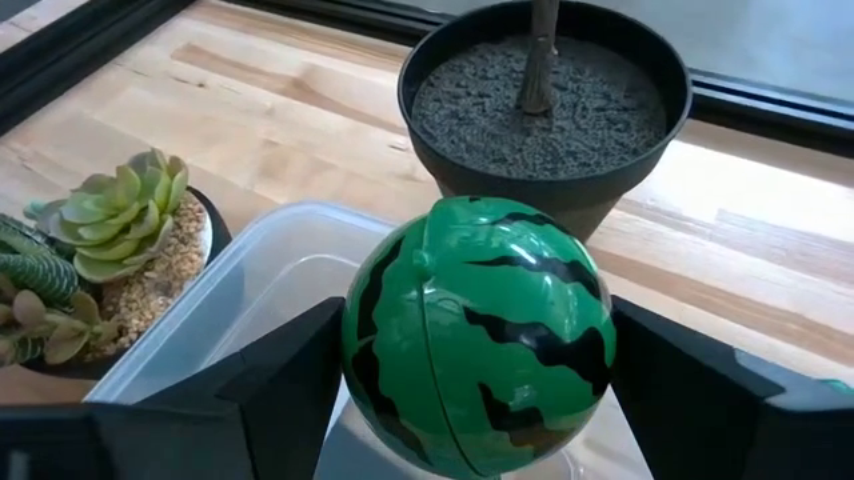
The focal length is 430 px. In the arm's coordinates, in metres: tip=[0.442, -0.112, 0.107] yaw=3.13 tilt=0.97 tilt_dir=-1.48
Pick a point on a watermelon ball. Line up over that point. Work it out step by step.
Watermelon ball: pixel (479, 335)
Spot straight below the gripper: (477, 314)
Gap right in the picture: about 0.001 m
Gap up in the picture: about -0.018 m
Picture right, in the arm's axes = (cos(yaw), sin(yaw)) = (cos(3.13), sin(3.13)) = (-1.000, 0.012)
Picture up, in the arm's axes = (-sin(yaw), cos(yaw)) = (-0.012, -1.000)
Move = gap right * picture right + gap up * picture up = 0.001 * (-1.000, 0.012) + (-0.018) * (-0.012, -1.000) = (-0.001, 0.018) m
Goal = tip + move = (0.442, -0.112) + (-0.001, 0.018) = (0.441, -0.094) m
Length of the move = sqrt((-0.001)^2 + 0.018^2) = 0.018 m
Lined up before the move (within 0.02 m)? 0.018 < 0.02, so yes
